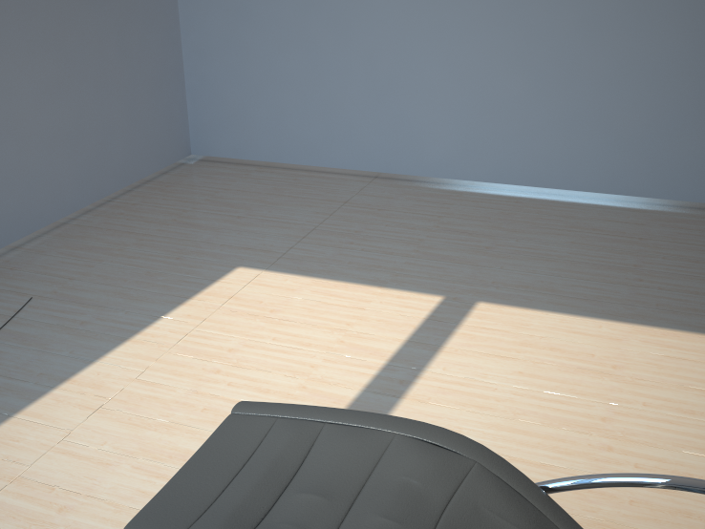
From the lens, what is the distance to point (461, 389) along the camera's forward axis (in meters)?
3.58

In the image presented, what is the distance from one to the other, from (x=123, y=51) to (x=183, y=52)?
2.53 ft

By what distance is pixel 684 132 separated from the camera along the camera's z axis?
5.54 meters

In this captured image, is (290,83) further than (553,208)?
Yes

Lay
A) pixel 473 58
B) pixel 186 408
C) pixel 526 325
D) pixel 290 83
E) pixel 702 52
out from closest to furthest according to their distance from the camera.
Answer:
1. pixel 186 408
2. pixel 526 325
3. pixel 702 52
4. pixel 473 58
5. pixel 290 83

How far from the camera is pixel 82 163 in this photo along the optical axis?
5.65 meters

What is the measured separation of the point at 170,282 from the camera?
4642mm

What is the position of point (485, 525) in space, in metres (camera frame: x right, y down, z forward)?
(0.29, 0.58, 1.86)

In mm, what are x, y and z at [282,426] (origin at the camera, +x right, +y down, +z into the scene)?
(-174, 401, 2082)

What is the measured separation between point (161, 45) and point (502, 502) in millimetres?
5251

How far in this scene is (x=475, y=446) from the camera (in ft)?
6.66

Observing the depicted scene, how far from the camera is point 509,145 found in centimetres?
598

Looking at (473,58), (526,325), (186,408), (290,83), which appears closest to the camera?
(186,408)

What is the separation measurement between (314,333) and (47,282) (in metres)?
1.64

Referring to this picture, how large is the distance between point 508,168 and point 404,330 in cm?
236

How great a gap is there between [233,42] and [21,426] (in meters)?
3.91

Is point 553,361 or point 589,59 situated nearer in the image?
point 553,361

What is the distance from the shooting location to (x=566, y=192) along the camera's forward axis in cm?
596

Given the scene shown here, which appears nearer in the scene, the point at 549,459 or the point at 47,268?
the point at 549,459

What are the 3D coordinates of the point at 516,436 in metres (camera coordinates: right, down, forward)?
(0.63, 0.66, 3.25)

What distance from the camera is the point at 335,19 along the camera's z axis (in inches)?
240

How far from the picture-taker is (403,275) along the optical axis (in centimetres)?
470

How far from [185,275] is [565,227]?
2378 millimetres
